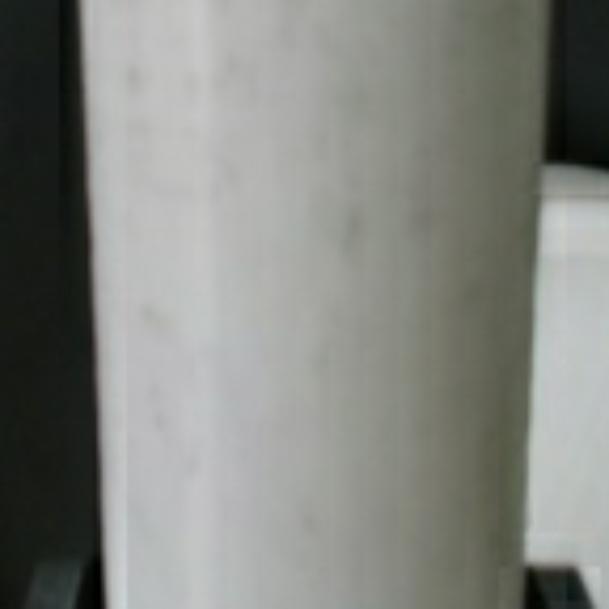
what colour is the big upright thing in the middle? it's a light grey, with a slightly darker right side.
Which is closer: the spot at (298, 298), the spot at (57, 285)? the spot at (298, 298)
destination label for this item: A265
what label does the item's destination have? A265
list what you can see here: a tall pale column, a whitish object at the right, dark pieces at the bottom corners, a dark background
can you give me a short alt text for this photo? blurry close-up of a pale, smooth column
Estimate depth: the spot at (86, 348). 16.1 cm
